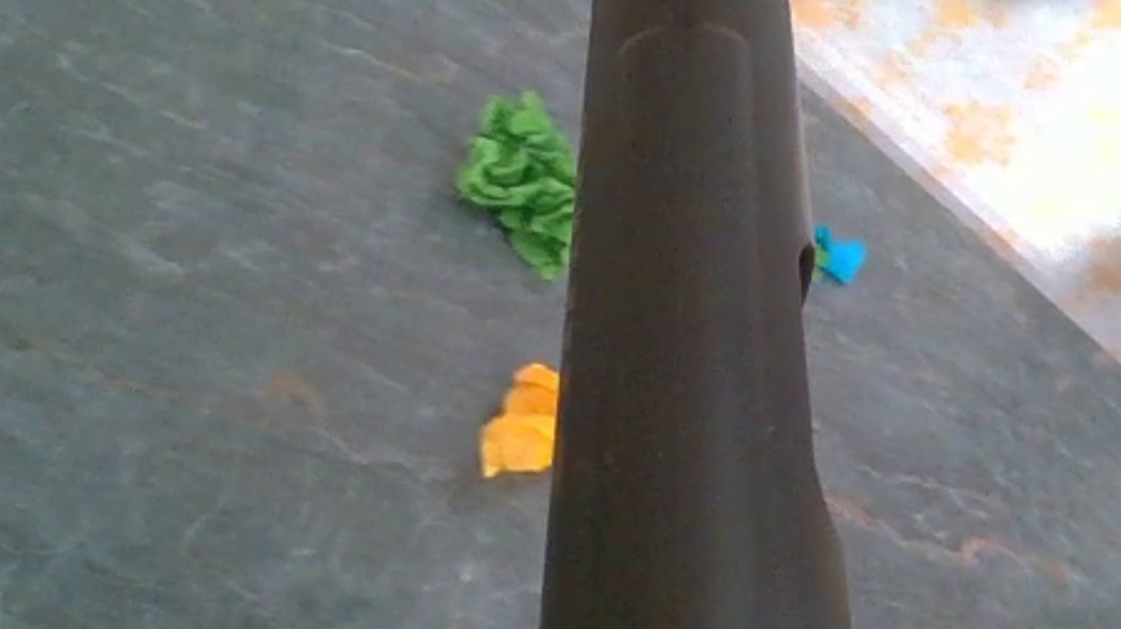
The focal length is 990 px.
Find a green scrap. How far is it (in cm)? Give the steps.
Pixel: (518, 175)
Edge pixels: (513, 245), (523, 93)
Apparent size = sqrt((523 - 513)**2 + (245 - 93)**2) = 152 px
True size ~ 6.0 cm
Depth = focal length * true size / apparent size = 990 * 6.0 / 152 = 39.1 cm
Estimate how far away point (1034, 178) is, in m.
0.67
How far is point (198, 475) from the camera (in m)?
0.28
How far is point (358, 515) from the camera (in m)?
0.30
